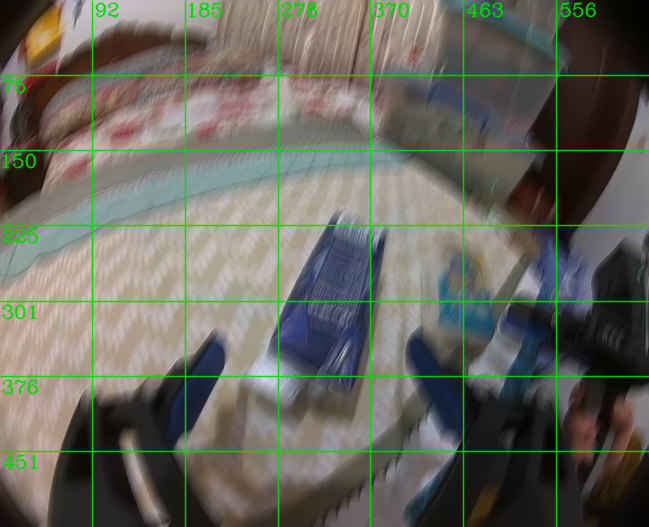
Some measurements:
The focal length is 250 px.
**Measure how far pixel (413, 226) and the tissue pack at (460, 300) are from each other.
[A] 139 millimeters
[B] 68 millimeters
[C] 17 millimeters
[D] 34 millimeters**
A

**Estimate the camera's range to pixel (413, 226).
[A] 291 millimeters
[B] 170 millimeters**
A

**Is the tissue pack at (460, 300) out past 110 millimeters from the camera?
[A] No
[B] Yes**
B

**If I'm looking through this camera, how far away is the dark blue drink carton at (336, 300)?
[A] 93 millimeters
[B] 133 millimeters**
B

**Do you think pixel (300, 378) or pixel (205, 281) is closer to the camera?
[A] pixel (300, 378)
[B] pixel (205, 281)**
A

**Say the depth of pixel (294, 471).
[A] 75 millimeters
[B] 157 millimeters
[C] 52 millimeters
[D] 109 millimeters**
D

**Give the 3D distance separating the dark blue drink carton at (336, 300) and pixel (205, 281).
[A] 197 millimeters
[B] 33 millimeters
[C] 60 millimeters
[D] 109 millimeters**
D

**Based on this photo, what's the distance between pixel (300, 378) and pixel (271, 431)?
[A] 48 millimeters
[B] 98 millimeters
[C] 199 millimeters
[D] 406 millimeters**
A

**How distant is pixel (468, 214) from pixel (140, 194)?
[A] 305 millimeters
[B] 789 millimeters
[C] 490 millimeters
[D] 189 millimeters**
C

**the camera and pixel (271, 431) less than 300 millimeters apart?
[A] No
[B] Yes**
B

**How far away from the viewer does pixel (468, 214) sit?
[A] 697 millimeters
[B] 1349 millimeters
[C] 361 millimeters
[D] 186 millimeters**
C

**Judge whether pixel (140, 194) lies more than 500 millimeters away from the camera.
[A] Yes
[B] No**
B

